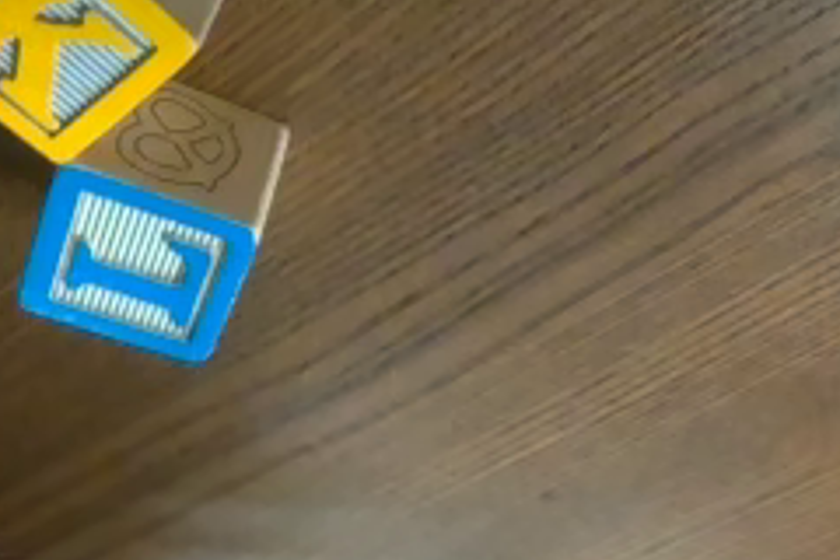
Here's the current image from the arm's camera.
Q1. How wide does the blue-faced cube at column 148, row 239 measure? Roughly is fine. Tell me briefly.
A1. Close to 29mm.

